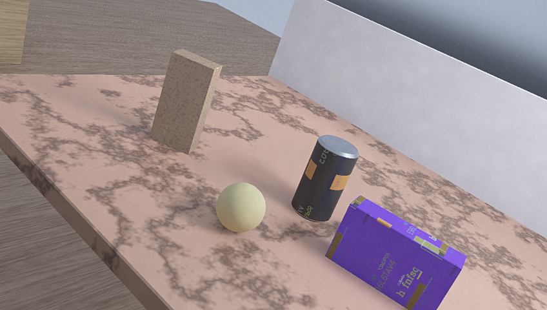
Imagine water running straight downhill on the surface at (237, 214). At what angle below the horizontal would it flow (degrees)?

77°

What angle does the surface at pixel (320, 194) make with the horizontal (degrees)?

90°

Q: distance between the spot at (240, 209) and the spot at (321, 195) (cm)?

15.6 cm

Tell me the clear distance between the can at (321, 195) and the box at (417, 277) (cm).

5.1 cm

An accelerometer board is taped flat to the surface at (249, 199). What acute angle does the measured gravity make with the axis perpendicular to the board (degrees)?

37°

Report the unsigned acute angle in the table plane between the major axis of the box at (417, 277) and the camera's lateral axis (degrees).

31°

